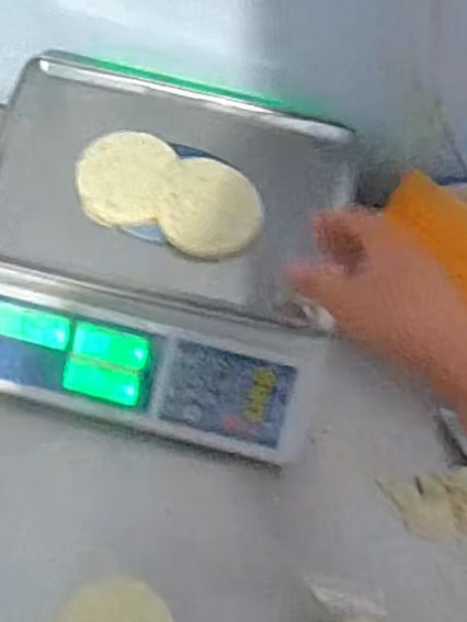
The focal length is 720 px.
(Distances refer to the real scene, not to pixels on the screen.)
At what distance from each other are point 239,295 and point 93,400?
21.3 centimetres

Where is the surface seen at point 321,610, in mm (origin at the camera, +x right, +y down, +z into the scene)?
(72, 251, 646)

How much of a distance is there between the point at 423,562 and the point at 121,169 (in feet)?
1.475

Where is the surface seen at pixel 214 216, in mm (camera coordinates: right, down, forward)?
(-18, -85, 646)

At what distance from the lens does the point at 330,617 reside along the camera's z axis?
0.639 metres

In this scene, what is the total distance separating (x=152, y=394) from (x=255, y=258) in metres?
0.212

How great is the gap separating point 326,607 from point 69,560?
0.790ft

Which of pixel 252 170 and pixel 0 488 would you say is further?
pixel 252 170

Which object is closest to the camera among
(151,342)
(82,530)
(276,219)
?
(151,342)

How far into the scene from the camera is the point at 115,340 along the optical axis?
63.5 cm

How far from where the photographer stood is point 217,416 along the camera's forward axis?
66.0cm

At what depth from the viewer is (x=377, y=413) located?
71.9 cm

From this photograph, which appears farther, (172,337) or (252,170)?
(252,170)

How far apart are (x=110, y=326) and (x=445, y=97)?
0.362 meters

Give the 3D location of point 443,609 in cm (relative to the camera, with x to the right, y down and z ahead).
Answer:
(18.2, 26.1, 68.4)

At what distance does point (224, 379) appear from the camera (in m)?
0.651

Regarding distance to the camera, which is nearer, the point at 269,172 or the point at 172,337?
the point at 172,337

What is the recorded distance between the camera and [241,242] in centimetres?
63.9

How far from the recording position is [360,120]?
70.5 cm

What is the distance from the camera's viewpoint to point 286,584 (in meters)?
0.681

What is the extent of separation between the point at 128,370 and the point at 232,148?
0.915 feet

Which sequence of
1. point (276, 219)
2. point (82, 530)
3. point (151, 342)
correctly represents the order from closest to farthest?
point (151, 342) < point (82, 530) < point (276, 219)

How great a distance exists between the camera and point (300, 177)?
755 millimetres
